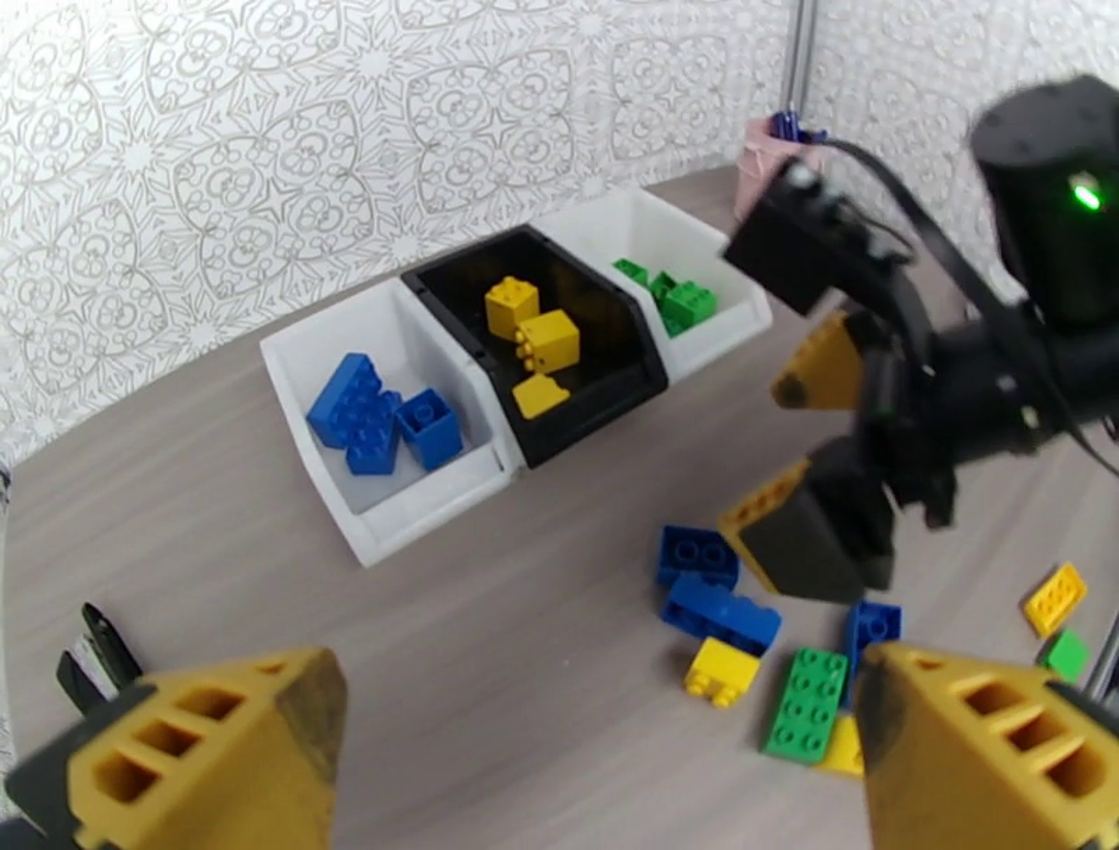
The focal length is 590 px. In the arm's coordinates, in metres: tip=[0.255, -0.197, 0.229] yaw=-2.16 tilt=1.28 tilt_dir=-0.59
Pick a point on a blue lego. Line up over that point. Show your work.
Blue lego: pixel (428, 422)
Spot straight below the gripper: (587, 809)
Gap right in the picture ~ -0.103 m
Gap up in the picture ~ 0.232 m
Picture right, in the arm's axes = (cos(yaw), sin(yaw)) = (cos(-2.16), sin(-2.16)) = (-0.556, -0.831)
Picture up, in the arm's axes = (-sin(yaw), cos(yaw)) = (0.831, -0.556)
Move = gap right * picture right + gap up * picture up = -0.103 * (-0.556, -0.831) + 0.232 * (0.831, -0.556) = (0.250, -0.043) m
New position = tip + move = (0.255, -0.197) + (0.250, -0.043) = (0.505, -0.240) m
Distance to move = sqrt(0.250**2 + (-0.043)**2) = 0.254 m
Lined up to begin with (within 0.02 m)? 0.254 >= 0.02, so no
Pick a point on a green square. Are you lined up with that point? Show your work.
Green square: pixel (797, 733)
Spot straight below the gripper: (587, 809)
Gap right in the picture ~ 0.109 m
Gap up in the picture ~ 0.031 m
Picture right, in the arm's axes = (cos(yaw), sin(yaw)) = (cos(-2.16), sin(-2.16)) = (-0.556, -0.831)
Picture up, in the arm's axes = (-sin(yaw), cos(yaw)) = (0.831, -0.556)
Move = gap right * picture right + gap up * picture up = 0.109 * (-0.556, -0.831) + 0.031 * (0.831, -0.556) = (-0.035, -0.108) m
New position = tip + move = (0.255, -0.197) + (-0.035, -0.108) = (0.220, -0.305) m
Distance to move = sqrt((-0.035)**2 + (-0.108)**2) = 0.114 m
Lined up (within 0.02 m)? 0.114 >= 0.02, so no
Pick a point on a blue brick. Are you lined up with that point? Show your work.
Blue brick: pixel (701, 608)
Spot straight below the gripper: (587, 809)
Gap right in the picture ~ 0.062 m
Gap up in the picture ~ 0.105 m
Picture right, in the arm's axes = (cos(yaw), sin(yaw)) = (cos(-2.16), sin(-2.16)) = (-0.556, -0.831)
Picture up, in the arm's axes = (-sin(yaw), cos(yaw)) = (0.831, -0.556)
Move = gap right * picture right + gap up * picture up = 0.062 * (-0.556, -0.831) + 0.105 * (0.831, -0.556) = (0.053, -0.110) m
New position = tip + move = (0.255, -0.197) + (0.053, -0.110) = (0.308, -0.307) m
Distance to move = sqrt(0.053**2 + (-0.110)**2) = 0.122 m
Lined up (within 0.02 m)? 0.122 >= 0.02, so no
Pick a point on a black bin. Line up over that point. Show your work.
Black bin: pixel (616, 376)
Spot straight below the gripper: (587, 809)
Gap right in the picture ~ 0.021 m
Gap up in the picture ~ 0.268 m
Picture right, in the arm's axes = (cos(yaw), sin(yaw)) = (cos(-2.16), sin(-2.16)) = (-0.556, -0.831)
Picture up, in the arm's axes = (-sin(yaw), cos(yaw)) = (0.831, -0.556)
Move = gap right * picture right + gap up * picture up = 0.021 * (-0.556, -0.831) + 0.268 * (0.831, -0.556) = (0.211, -0.166) m
New position = tip + move = (0.255, -0.197) + (0.211, -0.166) = (0.466, -0.363) m
Distance to move = sqrt(0.211**2 + (-0.166)**2) = 0.268 m
Lined up to begin with (within 0.02 m)? 0.268 >= 0.02, so no
